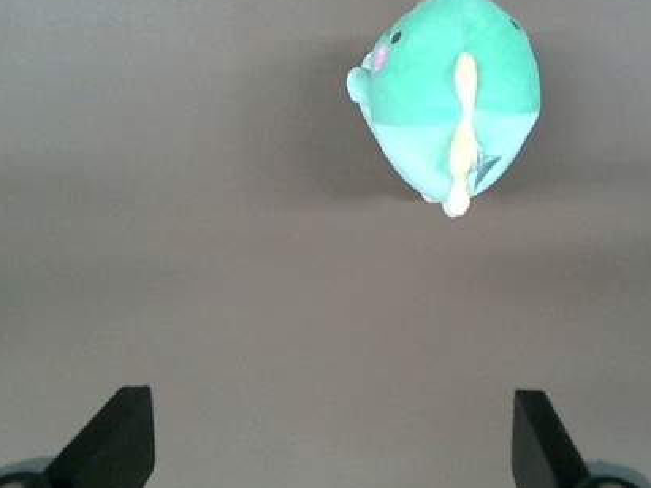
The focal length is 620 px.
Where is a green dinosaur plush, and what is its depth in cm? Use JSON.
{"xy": [444, 91], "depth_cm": 33.6}
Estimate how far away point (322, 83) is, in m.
0.511
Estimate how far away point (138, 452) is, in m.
0.144
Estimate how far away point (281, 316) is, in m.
0.555
